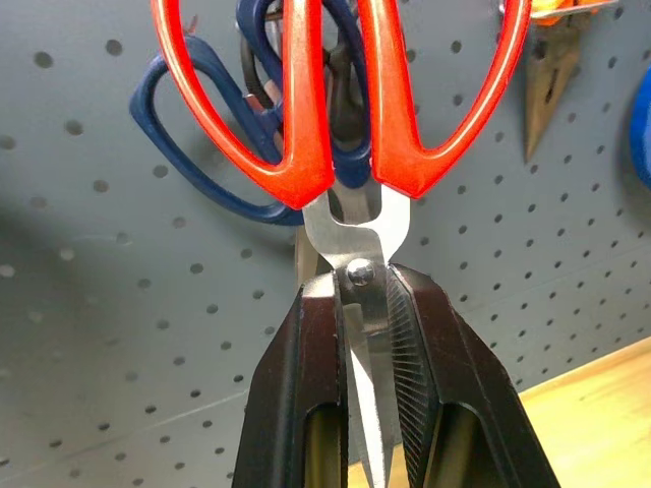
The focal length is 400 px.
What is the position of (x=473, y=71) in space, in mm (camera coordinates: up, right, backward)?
(83, 70, -187)

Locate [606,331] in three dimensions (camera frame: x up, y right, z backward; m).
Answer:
(-0.067, 0.220, -0.309)

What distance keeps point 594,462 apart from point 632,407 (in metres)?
0.06

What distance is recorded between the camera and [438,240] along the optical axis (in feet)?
0.74

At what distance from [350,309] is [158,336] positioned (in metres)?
0.14

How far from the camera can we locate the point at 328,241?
98mm

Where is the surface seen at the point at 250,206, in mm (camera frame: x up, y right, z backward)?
(16, -30, -165)

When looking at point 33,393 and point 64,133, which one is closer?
point 64,133

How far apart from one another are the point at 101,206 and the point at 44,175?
23 millimetres

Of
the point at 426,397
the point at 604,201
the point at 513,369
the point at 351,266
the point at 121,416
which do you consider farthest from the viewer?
the point at 513,369

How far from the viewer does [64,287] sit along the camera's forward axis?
6.86 inches

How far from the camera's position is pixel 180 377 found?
0.22 meters

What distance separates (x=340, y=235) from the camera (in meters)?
0.10

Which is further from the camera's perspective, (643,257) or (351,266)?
(643,257)

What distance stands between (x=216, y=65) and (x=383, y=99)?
0.08 meters

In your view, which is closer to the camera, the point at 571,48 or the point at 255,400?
the point at 255,400

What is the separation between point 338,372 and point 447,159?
0.05 m

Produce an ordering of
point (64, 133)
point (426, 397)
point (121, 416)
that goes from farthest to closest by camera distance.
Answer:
point (121, 416) → point (64, 133) → point (426, 397)

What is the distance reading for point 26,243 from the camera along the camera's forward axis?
16.2 cm

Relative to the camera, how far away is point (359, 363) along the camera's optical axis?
0.10 m

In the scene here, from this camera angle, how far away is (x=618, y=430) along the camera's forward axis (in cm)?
26.9

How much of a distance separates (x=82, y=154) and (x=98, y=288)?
6.1 cm

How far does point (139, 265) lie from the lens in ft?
0.59
